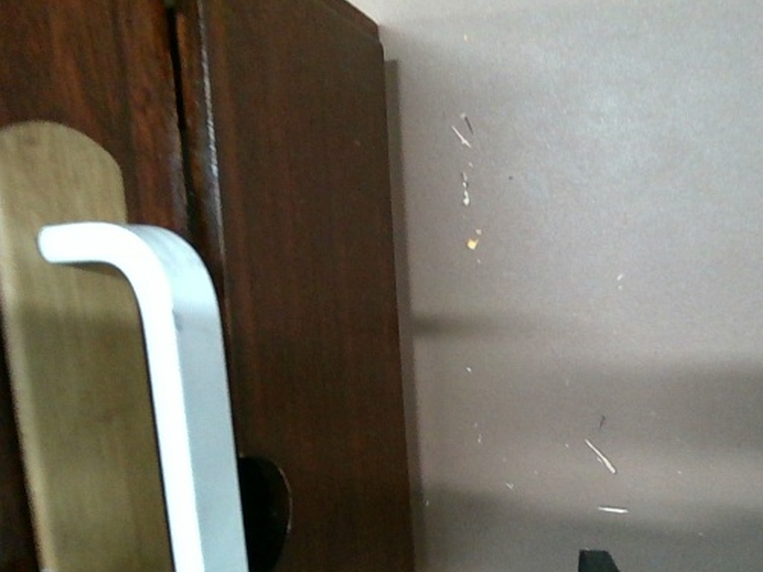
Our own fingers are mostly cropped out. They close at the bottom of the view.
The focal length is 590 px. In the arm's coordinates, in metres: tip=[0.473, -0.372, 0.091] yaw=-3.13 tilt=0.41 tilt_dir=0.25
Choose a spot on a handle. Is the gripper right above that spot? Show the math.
Handle: at (180, 426)
Spot straight below the gripper: (507, 446)
Gap right in the image: about -0.017 m
Gap up in the image: about 0.056 m
Image right, in the arm's axes = (cos(yaw), sin(yaw)) = (cos(-3.13), sin(-3.13)) = (-1.000, -0.012)
Image up, in the arm's axes = (-sin(yaw), cos(yaw)) = (0.012, -1.000)
Move = gap right * image right + gap up * image up = -0.017 * (-1.000, -0.012) + 0.056 * (0.012, -1.000) = (0.018, -0.056) m
New position = tip + move = (0.473, -0.372) + (0.018, -0.056) = (0.491, -0.428) m
Length of the move = sqrt(0.018^2 + (-0.056)^2) = 0.059 m
Lined up (within 0.02 m)? 0.059 >= 0.02, so no
